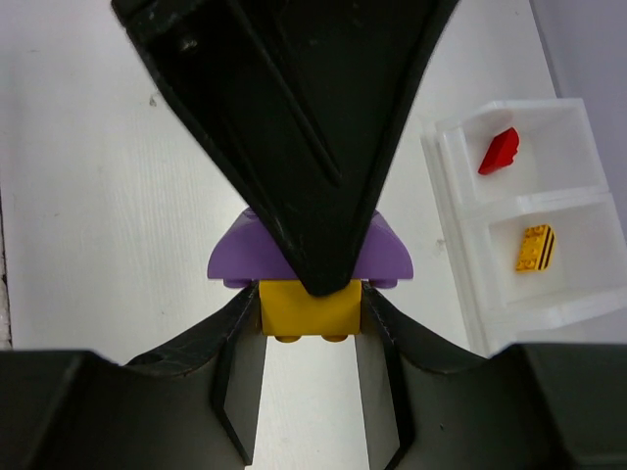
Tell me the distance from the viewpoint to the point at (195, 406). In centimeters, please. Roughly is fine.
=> From the viewpoint of this photo, the point at (195, 406) is 6cm away.
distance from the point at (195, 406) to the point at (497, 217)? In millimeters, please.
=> The Euclidean distance from the point at (195, 406) to the point at (497, 217) measures 419mm.
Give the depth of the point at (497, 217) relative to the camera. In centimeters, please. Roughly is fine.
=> Along the camera's viewing axis, the point at (497, 217) is 42cm out.
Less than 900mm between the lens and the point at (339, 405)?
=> Yes
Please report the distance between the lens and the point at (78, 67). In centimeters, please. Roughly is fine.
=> From the viewpoint of this photo, the point at (78, 67) is 38cm away.
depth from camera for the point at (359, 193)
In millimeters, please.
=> The camera sees the point at (359, 193) at a depth of 101mm.
